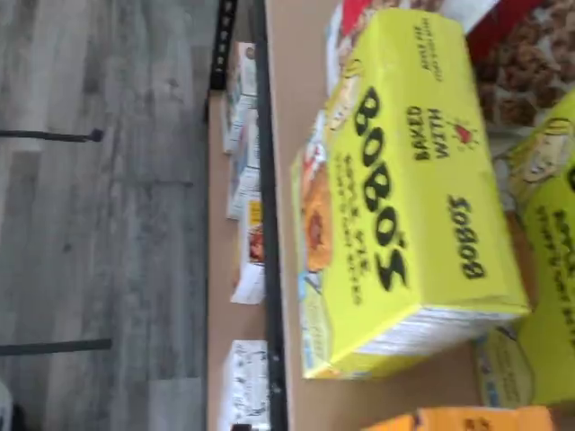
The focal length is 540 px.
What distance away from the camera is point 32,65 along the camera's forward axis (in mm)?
1285

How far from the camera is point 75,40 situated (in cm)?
134.2

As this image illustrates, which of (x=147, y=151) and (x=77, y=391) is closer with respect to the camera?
(x=77, y=391)

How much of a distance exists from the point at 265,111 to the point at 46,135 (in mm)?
906

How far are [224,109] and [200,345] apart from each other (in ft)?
1.694

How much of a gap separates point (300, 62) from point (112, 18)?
1109 millimetres

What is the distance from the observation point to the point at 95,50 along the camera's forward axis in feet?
4.388

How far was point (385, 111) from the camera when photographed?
24.8cm

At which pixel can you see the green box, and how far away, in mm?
[404, 198], 224 mm

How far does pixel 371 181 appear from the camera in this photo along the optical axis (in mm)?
252

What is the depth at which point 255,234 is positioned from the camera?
86.5 centimetres

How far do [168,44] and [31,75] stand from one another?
334 millimetres

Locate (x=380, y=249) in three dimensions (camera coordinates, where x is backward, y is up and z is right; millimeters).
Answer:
(-238, -10, 38)

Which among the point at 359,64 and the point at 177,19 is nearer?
the point at 359,64

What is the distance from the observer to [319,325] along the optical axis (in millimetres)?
307

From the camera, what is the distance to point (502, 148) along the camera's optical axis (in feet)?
1.204

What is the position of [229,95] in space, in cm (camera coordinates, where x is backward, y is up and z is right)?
(-115.1, 27.5, -13.9)

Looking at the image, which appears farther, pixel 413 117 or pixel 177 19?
pixel 177 19
